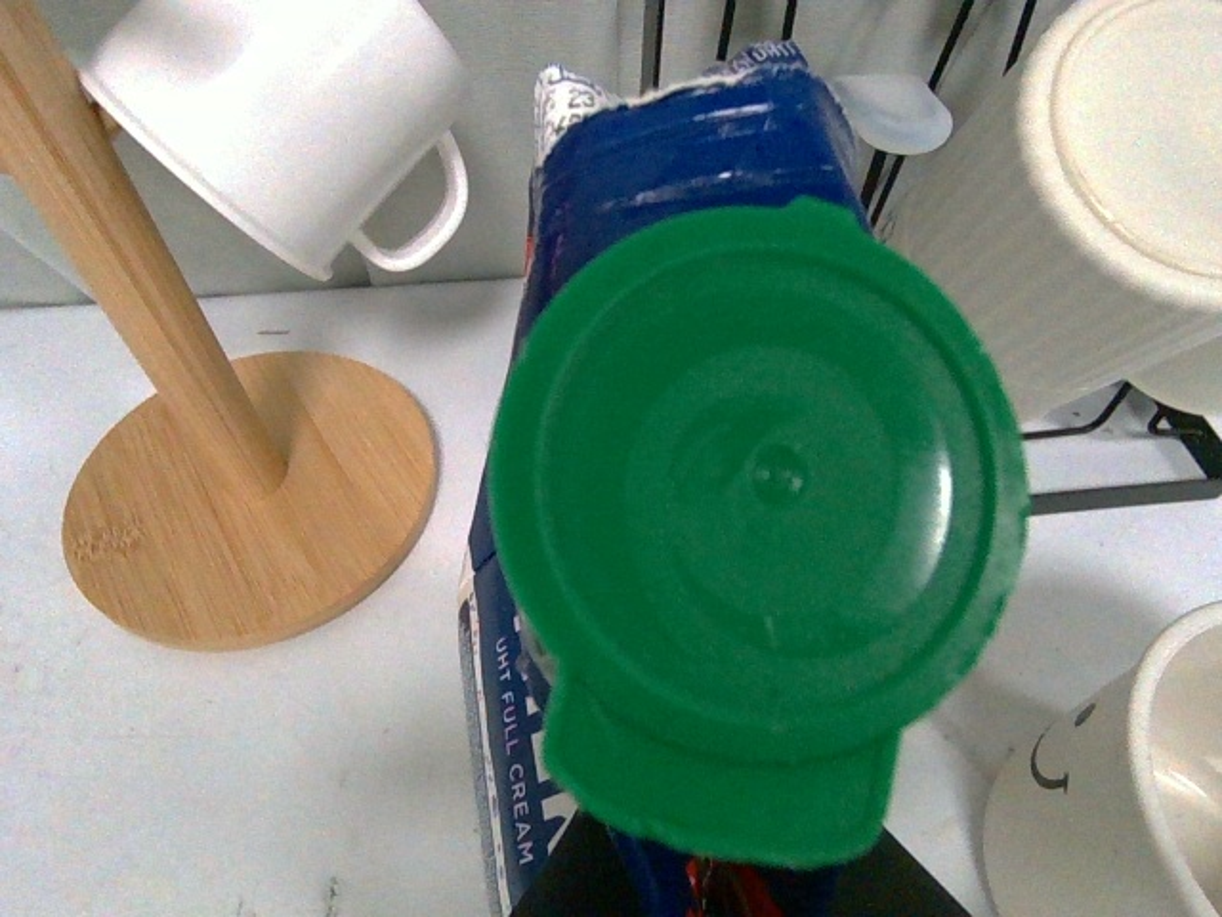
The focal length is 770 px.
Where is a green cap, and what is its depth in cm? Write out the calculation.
Position in the image: (755, 524)
Edges: (695, 214), (843, 860)
Apparent span = √((843 − 695)² + (860 − 214)²) = 663 px
Actual span ≈ 4.7 cm
Depth = focal length × actual span / apparent span = 770 × 4.7 / 663 = 5.5 cm
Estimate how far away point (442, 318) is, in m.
0.346
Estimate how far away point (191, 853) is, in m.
0.210
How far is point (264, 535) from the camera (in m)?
0.257
